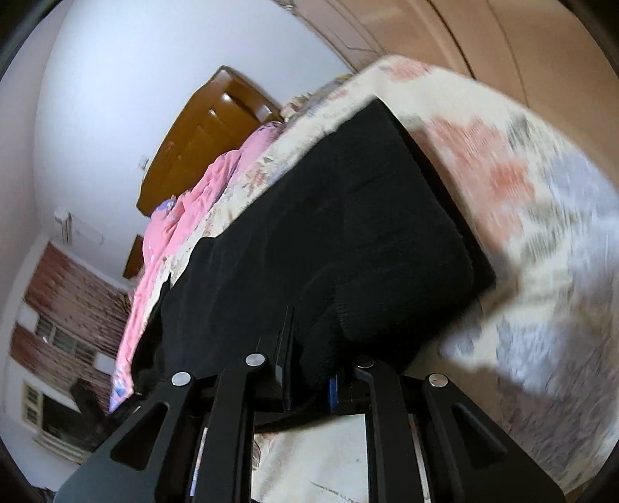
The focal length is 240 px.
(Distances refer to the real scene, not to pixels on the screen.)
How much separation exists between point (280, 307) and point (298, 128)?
1.180 ft

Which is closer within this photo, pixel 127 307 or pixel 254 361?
pixel 254 361

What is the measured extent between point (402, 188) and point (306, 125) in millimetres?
329

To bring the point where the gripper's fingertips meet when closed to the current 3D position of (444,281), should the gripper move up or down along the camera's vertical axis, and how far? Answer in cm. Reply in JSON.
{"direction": "up", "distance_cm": 2.7}

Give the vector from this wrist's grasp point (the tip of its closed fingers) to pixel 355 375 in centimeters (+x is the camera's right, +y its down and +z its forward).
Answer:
(1.5, 0.6, -5.1)

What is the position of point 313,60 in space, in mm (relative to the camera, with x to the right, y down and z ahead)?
(17, -1379, 1255)

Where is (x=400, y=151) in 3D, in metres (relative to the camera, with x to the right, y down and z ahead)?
(0.058, -0.068, 0.135)

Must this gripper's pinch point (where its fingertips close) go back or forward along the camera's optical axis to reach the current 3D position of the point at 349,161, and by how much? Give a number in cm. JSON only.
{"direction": "forward", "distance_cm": 3.9}

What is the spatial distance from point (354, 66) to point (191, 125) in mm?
1296

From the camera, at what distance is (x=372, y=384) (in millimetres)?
68

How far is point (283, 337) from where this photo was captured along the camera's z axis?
0.10 metres

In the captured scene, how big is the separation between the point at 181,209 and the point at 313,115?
5.100 ft

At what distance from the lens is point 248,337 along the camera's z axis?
0.624ft

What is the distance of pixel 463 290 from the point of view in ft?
0.27

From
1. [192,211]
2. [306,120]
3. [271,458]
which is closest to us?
[271,458]

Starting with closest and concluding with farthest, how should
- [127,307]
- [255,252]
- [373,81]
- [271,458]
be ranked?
1. [271,458]
2. [255,252]
3. [373,81]
4. [127,307]

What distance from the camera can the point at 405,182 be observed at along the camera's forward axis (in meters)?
0.12

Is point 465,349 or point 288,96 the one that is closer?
point 465,349

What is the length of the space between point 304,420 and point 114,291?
4.97 metres

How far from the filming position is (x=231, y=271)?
25.1 centimetres

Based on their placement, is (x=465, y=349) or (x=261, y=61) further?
(x=261, y=61)

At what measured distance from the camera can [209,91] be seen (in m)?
1.32

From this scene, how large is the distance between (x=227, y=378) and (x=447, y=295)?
0.288 ft

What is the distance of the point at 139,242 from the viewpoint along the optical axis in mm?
2673

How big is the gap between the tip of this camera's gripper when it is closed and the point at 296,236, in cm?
8.7

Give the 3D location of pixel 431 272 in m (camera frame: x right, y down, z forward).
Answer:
(0.049, 0.006, 0.088)

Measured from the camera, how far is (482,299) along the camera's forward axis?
0.304 feet
